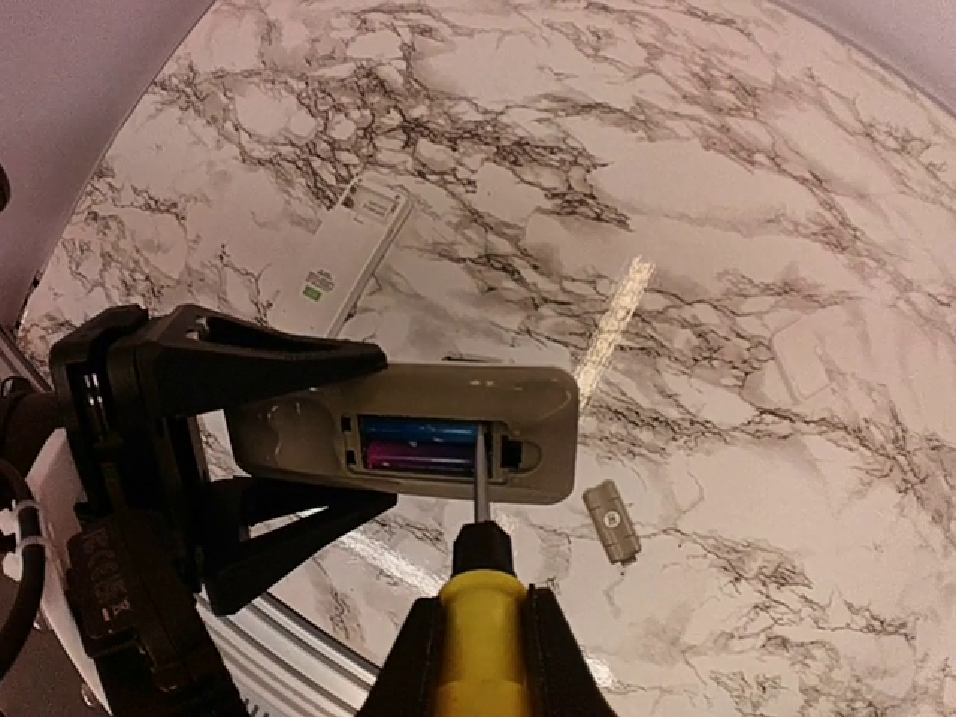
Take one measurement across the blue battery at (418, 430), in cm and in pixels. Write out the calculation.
Physical span ≈ 3.9 cm
Opposite edges: (360, 427), (476, 434)
Span in the image = √((476 − 360)² + (434 − 427)²) = 116 px
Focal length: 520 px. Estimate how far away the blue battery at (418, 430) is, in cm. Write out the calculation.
Distance = focal length × physical span / span in the image = 520 × 3.9 / 116 = 17.5 cm
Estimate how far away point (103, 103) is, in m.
0.47
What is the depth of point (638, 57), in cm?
38.3
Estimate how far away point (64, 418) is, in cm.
11.3
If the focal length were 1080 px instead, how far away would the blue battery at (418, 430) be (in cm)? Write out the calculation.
Distance = focal length × physical span / span in the image = 1080 × 3.9 / 116 = 36.3 cm
